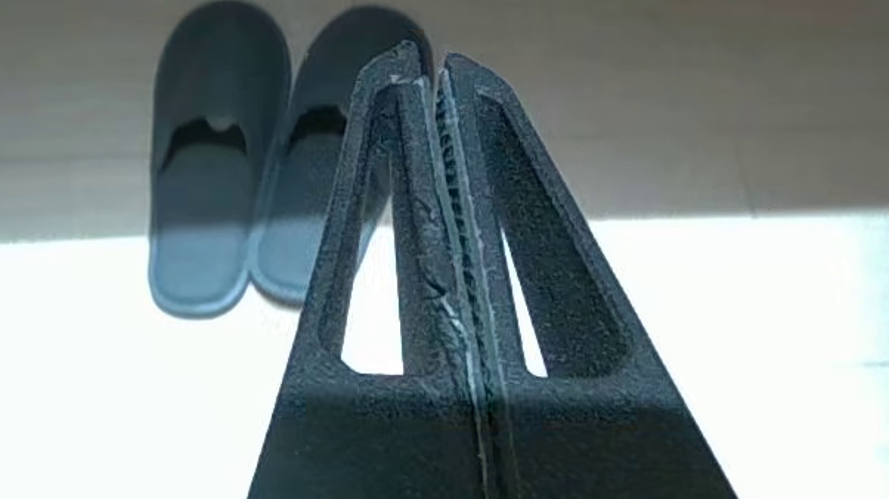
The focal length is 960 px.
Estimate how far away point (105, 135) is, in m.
0.779
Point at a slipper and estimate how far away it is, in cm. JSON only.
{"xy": [225, 50], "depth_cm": 77.2}
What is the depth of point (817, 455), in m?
0.661
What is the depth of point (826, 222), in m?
0.745
